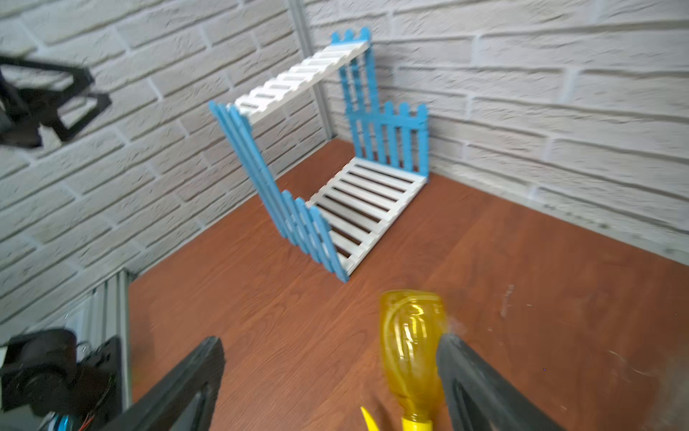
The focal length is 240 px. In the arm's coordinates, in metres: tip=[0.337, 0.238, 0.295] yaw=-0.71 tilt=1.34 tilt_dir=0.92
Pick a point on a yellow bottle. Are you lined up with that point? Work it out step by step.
Yellow bottle: pixel (410, 347)
Where the gripper would land, going straight down: below the image
Error right in the image ≈ 0.037 m
Error up in the image ≈ 0.082 m
Image right, in the arm's axes = (cos(yaw), sin(yaw)) = (cos(-0.71), sin(-0.71)) = (0.758, -0.652)
Image up, in the arm's axes = (-sin(yaw), cos(yaw)) = (0.652, 0.758)
Move = error right × image right + error up × image up = 0.037 × (0.758, -0.652) + 0.082 × (0.652, 0.758) = (0.082, 0.038) m
Goal = tip + move = (0.337, 0.238) + (0.082, 0.038) = (0.419, 0.276) m
Length of the move = √(0.082² + 0.038²) = 0.090 m
Lined up (within 0.02 m)? 0.090 ≥ 0.02, so no
